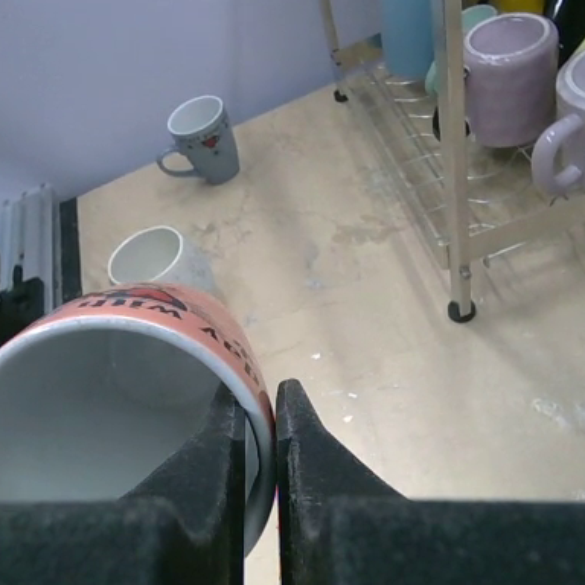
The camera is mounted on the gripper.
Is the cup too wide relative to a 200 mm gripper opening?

No

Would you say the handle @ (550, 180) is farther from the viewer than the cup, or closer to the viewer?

Closer

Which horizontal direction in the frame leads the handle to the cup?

Left

